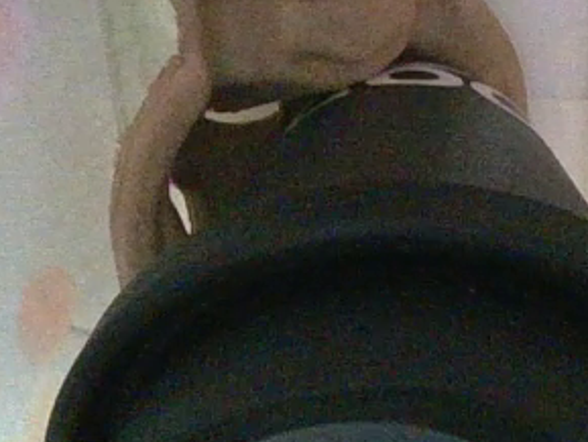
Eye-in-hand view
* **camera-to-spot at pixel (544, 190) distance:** 10.7 cm
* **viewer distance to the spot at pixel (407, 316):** 7.4 cm
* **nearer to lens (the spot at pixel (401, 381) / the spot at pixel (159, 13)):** The spot at pixel (401, 381)
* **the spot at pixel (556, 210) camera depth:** 8.0 cm
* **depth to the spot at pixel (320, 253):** 7.8 cm
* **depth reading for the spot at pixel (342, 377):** 7.0 cm
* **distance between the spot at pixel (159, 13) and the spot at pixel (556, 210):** 14.5 cm
